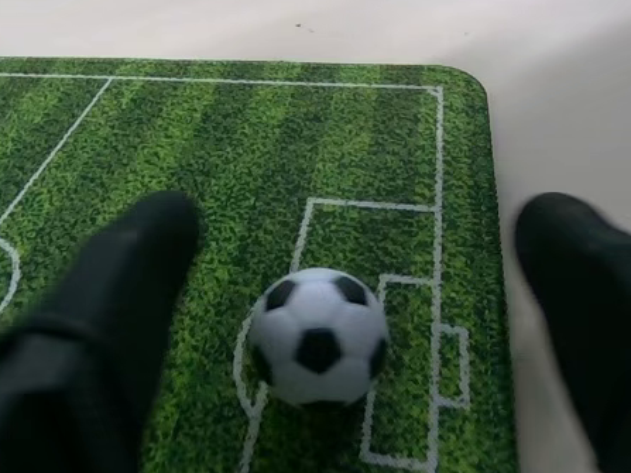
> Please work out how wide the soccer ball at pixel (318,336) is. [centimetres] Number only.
2.5
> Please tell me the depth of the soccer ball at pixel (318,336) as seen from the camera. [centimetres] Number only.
9.3
